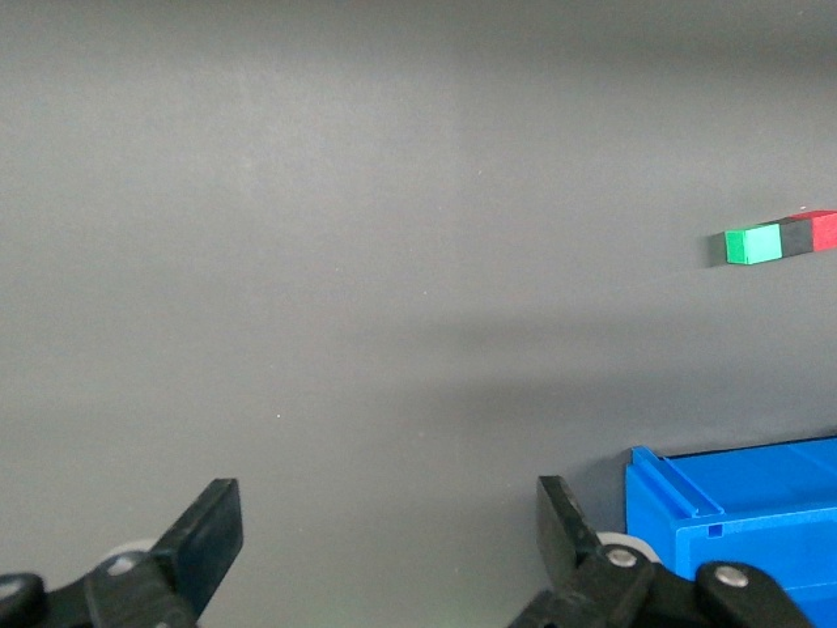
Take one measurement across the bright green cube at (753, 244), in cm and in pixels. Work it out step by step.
Physical size ≈ 3.7 cm
Opposite edges: (752, 227), (755, 263)
Size in pixels = √((755 - 752)² + (263 - 227)²) = 36 px
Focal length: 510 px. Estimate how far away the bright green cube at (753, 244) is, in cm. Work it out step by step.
Distance = focal length · physical size / size in pixels = 510 · 3.7 / 36 = 52.4 cm
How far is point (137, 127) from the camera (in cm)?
49.3
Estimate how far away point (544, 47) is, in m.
0.50
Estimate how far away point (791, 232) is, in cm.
50.8
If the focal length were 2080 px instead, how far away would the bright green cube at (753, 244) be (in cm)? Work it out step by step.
Distance = focal length · physical size / size in pixels = 2080 · 3.7 / 36 = 213.8 cm
